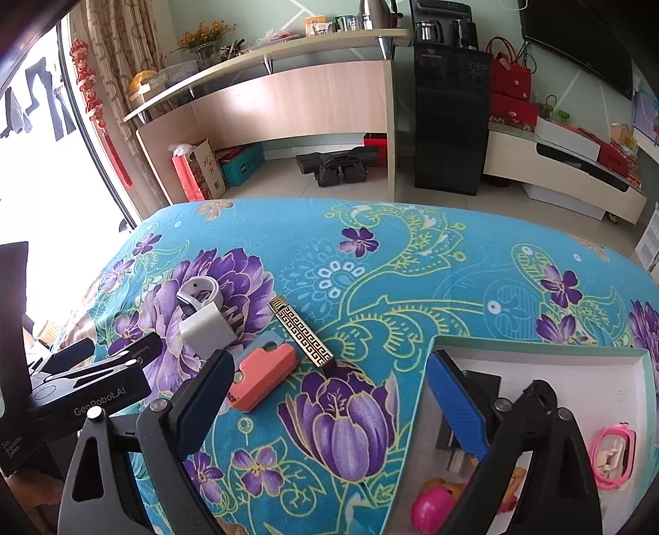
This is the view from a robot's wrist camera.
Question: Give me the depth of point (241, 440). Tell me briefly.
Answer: Looking through the camera, point (241, 440) is about 16.3 cm away.

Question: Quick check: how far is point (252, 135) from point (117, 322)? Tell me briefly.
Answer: The estimated distance from point (117, 322) to point (252, 135) is 139.5 cm.

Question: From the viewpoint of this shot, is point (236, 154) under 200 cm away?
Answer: yes

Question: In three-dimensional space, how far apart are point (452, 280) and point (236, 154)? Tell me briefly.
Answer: The distance of point (452, 280) from point (236, 154) is about 150.5 cm.

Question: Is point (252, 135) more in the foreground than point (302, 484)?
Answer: no

